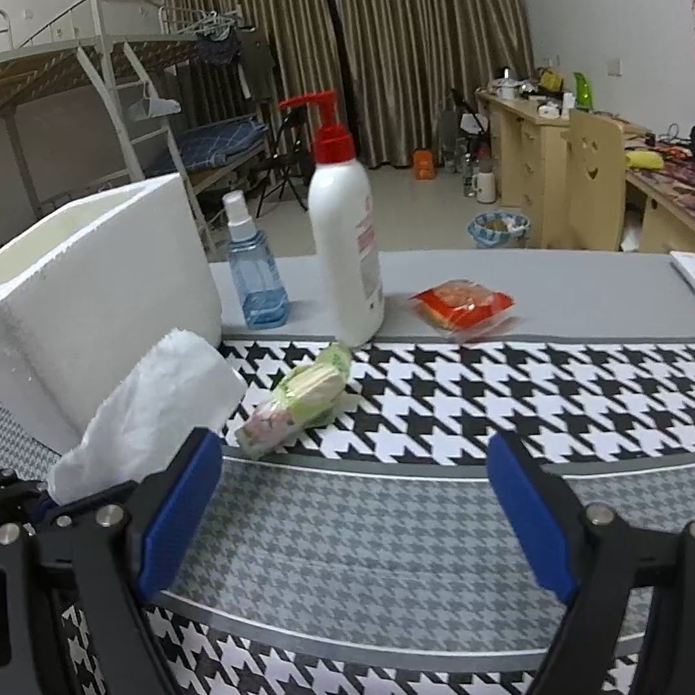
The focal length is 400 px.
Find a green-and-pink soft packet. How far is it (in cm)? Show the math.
Pixel: (301, 391)
Edge pixels: (245, 454), (351, 354)
Span in pixels = sqrt((351 - 245)^2 + (454 - 354)^2) = 146 px
True span ≈ 9.4 cm
Depth = focal length * true span / span in pixels = 400 * 9.4 / 146 = 25.8 cm
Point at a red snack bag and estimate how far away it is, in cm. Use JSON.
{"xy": [463, 304], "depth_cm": 31.8}
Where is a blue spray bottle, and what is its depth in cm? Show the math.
Pixel: (256, 274)
Edge pixels: (229, 267), (272, 254)
Span in pixels = sqrt((272 - 229)^2 + (267 - 254)^2) = 45 px
True span ≈ 4.1 cm
Depth = focal length * true span / span in pixels = 400 * 4.1 / 45 = 36.4 cm
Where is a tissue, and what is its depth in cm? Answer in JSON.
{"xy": [158, 404], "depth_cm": 16.7}
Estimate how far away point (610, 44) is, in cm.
134.7
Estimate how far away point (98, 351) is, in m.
0.210
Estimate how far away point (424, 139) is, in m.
3.396
